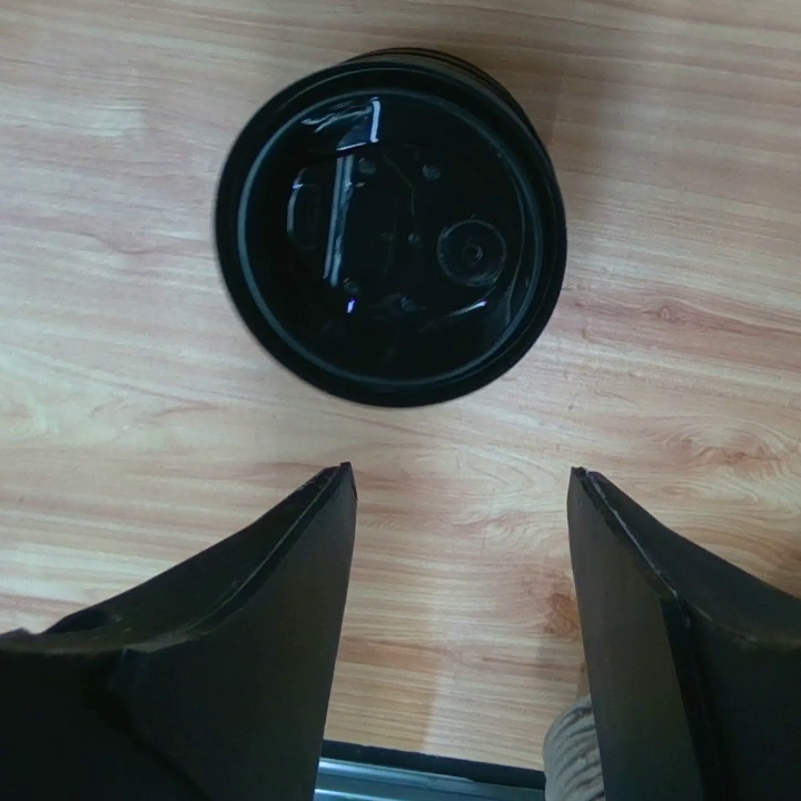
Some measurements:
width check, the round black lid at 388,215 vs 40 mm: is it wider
yes

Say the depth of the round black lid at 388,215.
0.192 m

